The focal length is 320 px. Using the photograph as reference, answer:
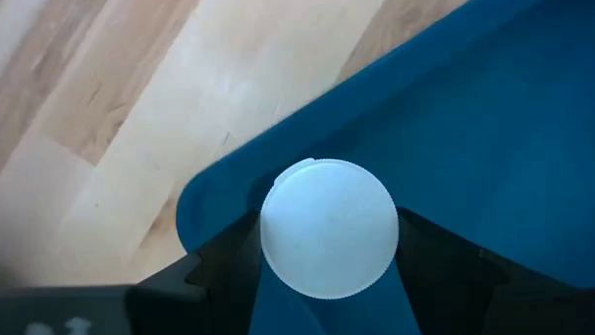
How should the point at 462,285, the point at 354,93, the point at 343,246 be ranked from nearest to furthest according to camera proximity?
1. the point at 462,285
2. the point at 343,246
3. the point at 354,93

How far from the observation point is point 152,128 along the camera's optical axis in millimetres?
179

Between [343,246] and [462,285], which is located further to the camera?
[343,246]

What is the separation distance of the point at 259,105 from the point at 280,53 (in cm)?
3.1

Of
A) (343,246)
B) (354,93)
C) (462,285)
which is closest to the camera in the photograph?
(462,285)

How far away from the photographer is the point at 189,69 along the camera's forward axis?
0.18 m

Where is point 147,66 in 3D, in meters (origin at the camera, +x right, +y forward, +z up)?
(-0.084, 0.178, 0.057)

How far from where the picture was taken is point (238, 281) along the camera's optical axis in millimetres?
77

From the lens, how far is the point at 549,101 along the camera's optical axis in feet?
0.57

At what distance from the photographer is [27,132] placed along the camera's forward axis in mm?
179

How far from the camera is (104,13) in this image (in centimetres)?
17.8

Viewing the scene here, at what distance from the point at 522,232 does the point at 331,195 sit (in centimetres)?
13.9

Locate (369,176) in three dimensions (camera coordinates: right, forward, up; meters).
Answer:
(0.023, 0.103, -0.003)

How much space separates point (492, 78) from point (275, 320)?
181mm

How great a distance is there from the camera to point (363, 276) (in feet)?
0.34

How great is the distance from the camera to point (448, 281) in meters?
0.07

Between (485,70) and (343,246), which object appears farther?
(485,70)

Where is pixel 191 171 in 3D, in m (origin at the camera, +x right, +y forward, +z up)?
(-0.059, 0.179, -0.002)

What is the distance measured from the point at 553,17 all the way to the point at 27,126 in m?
0.30

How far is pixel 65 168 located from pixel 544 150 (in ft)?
0.89

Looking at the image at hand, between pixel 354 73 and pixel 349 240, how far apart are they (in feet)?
0.35

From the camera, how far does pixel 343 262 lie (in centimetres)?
10.3
